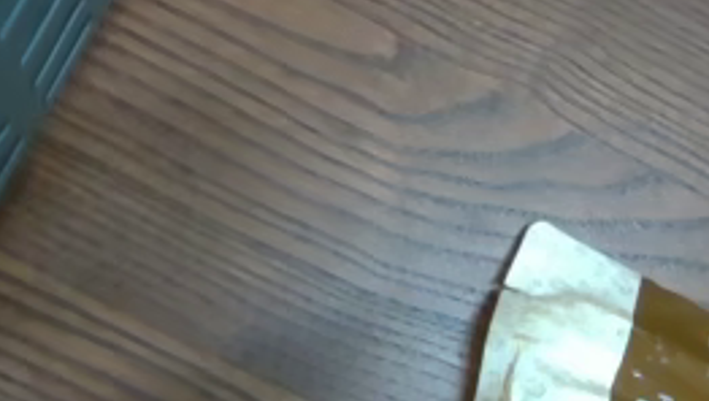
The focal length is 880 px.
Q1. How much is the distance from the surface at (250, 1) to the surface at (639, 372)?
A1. 7.0 inches

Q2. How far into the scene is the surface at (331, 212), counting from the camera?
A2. 11.6 inches

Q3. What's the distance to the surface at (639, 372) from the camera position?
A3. 10.9 inches

